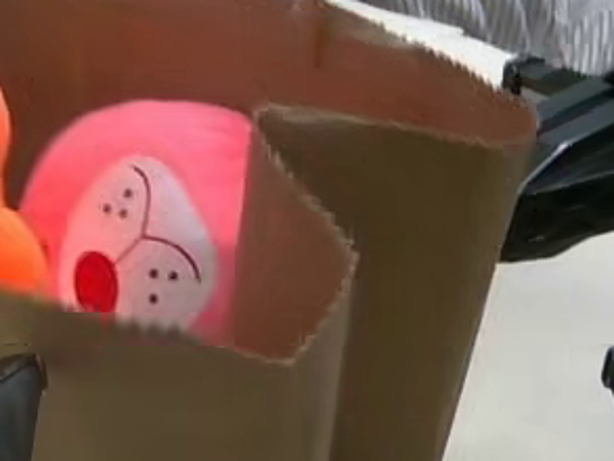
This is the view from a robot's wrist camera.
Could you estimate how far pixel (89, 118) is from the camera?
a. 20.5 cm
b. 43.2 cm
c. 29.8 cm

a

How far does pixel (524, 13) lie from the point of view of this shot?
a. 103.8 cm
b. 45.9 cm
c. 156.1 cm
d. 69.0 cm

a

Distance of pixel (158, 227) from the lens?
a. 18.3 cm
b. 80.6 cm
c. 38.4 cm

a

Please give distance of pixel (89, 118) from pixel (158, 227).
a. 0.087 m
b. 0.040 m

b

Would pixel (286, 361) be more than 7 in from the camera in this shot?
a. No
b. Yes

a

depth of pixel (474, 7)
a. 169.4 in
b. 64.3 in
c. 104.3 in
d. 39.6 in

d

